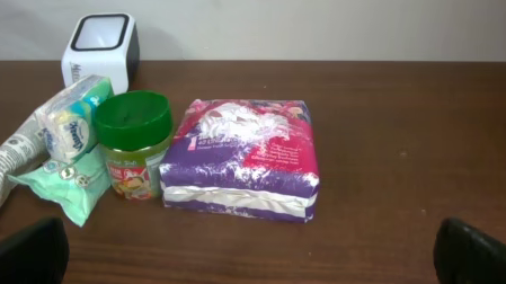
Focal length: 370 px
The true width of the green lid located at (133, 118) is 6 centimetres.
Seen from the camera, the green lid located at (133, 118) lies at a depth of 31 centimetres.
